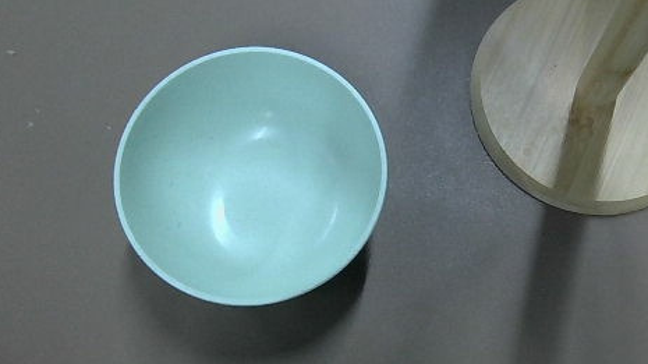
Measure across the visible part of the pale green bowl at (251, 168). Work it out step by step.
Actual size ~ 13.3 cm
Edge pixels: (114, 176), (385, 176)
Size in pixels = 385 - 114 = 271 px
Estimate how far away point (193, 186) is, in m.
0.355
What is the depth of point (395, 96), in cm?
39.0
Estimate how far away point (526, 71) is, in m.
0.384
